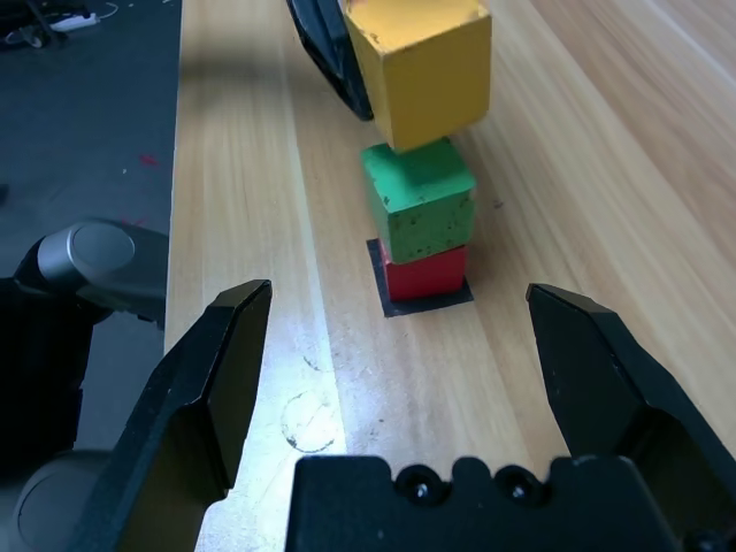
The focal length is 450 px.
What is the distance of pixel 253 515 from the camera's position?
20.2 cm

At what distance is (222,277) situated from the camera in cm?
27.2

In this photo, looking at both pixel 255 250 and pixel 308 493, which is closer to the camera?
pixel 308 493

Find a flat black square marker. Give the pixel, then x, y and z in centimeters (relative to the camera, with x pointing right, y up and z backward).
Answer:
(396, 305), at (1.9, -1.7, -25.2)

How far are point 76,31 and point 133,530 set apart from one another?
2.584m

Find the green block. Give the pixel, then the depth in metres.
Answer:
(420,212), 0.193 metres

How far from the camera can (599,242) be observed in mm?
251

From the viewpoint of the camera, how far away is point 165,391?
0.080 meters

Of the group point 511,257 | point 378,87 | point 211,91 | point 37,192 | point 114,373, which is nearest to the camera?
point 378,87

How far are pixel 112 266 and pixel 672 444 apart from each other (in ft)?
1.561

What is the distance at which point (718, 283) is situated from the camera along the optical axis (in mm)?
228

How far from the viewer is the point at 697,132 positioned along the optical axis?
0.283 meters

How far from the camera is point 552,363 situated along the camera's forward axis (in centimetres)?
11.2

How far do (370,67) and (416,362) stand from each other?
141 mm

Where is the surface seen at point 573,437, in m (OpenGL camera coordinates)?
(0.047, -0.036, -0.101)

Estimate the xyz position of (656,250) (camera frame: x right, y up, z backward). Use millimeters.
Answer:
(160, 14, -243)

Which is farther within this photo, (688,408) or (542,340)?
(542,340)

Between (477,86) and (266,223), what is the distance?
16.9cm

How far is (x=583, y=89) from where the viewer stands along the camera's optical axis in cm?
32.3
